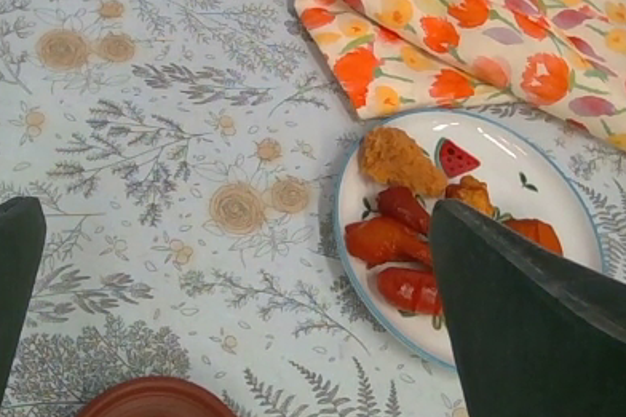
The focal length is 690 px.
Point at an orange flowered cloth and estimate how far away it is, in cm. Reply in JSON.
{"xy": [471, 7], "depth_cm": 56.7}
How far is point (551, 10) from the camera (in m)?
0.610
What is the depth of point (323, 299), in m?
0.460
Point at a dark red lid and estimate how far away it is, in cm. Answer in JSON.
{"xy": [157, 405], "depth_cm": 38.9}
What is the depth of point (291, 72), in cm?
55.6
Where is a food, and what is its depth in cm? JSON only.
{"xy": [392, 158], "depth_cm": 48.6}
